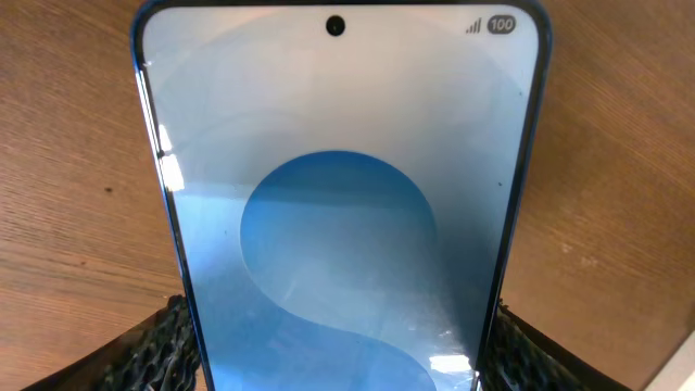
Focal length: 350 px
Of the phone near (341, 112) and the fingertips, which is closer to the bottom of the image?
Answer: the fingertips
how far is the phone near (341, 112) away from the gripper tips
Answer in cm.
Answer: 5.7
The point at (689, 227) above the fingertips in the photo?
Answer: yes
